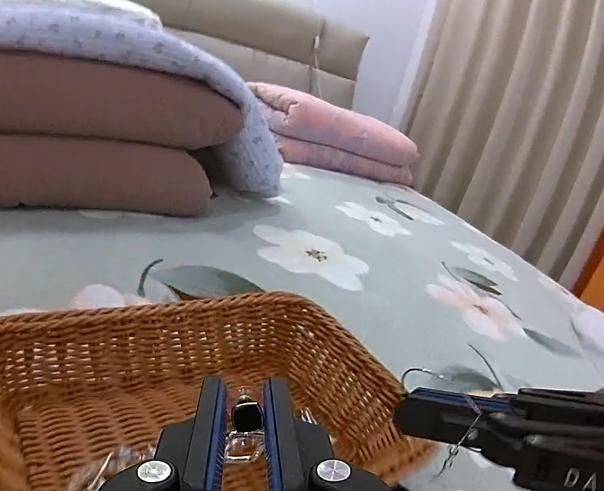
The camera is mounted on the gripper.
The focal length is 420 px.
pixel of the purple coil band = not in frame
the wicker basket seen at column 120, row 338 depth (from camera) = 27 cm
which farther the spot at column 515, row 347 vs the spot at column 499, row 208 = the spot at column 499, row 208
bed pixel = column 394, row 235
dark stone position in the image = column 245, row 415
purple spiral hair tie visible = false
